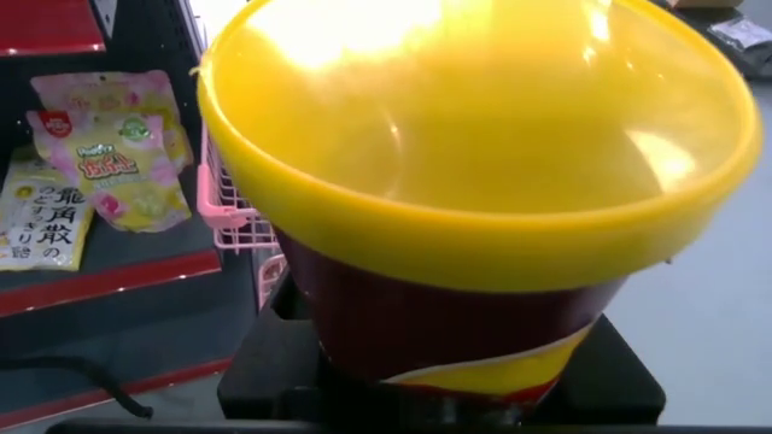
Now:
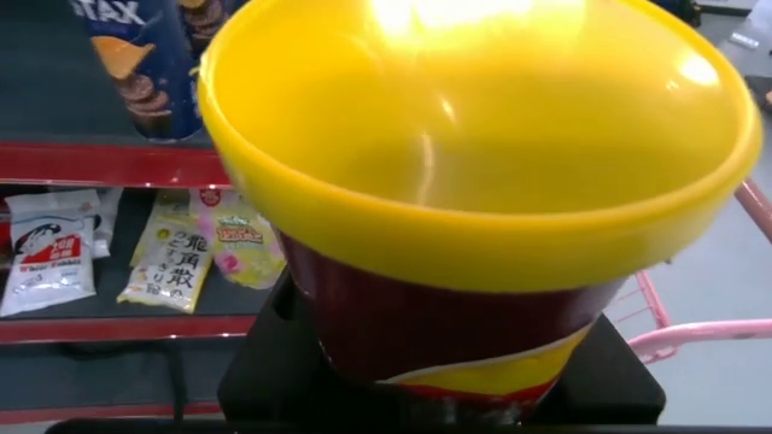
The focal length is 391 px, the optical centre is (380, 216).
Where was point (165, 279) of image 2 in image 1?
[35, 238]
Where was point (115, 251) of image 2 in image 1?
out of view
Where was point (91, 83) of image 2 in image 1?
out of view
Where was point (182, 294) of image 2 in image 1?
[60, 252]
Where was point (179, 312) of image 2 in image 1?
[60, 273]
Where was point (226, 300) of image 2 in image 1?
[116, 250]
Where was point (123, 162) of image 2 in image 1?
out of view
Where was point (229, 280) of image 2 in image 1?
[118, 227]
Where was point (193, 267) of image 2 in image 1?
[69, 220]
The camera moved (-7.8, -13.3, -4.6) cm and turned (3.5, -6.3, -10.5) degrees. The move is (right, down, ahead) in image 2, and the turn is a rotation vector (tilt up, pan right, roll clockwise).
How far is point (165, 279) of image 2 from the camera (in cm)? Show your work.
Match in image 1: (35, 238)
Lens distortion: small
Without the rotation = (35, 238) rotated by (-3.5, 6.3, 10.5) degrees = (104, 205)
Disparity in y = 205 - 279 = -74 px
Pixels from centre = 205 - 216 = -11 px
Depth = (focal length * move down - pixels from centre * move ahead) / disparity = (391 * (-13.3) - (-11) * (-4.6)) / (-74) = (-5200.3 - 50.6) / (-74) = -5250.9 / (-74) = 71.0 cm
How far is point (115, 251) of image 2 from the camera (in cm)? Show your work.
Match in image 1: out of view, so can't triangulate
Depth by eye ≈ 75.1 cm
